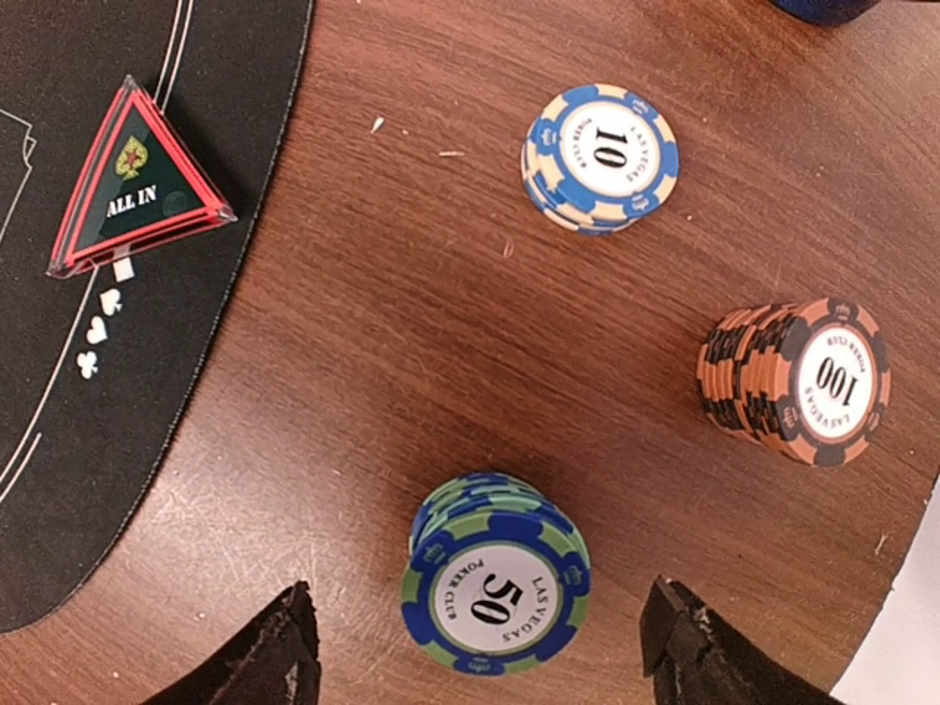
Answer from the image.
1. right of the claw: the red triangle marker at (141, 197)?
nope
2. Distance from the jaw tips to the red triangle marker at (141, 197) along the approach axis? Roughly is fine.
Close to 7 cm.
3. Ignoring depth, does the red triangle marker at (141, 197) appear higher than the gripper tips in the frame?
Yep.
